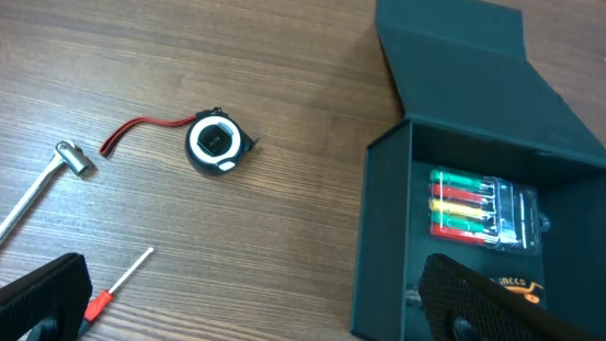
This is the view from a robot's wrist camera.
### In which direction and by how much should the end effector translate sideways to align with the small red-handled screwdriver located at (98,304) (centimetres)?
Left 12.9 centimetres.

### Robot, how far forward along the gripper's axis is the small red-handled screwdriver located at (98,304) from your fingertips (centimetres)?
12.8 centimetres.

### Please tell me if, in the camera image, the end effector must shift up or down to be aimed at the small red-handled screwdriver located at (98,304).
Down.

